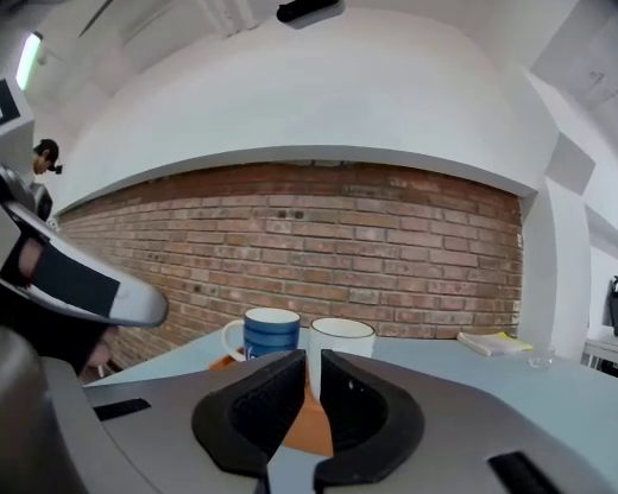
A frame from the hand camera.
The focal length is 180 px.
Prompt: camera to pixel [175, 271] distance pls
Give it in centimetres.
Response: 77.4cm

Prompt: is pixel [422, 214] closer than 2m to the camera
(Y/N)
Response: Y

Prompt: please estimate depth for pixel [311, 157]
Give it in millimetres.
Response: 675mm

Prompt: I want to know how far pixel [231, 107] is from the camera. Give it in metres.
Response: 0.705m

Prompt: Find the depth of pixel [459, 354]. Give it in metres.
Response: 0.404m

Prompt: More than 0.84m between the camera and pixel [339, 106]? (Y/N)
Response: N

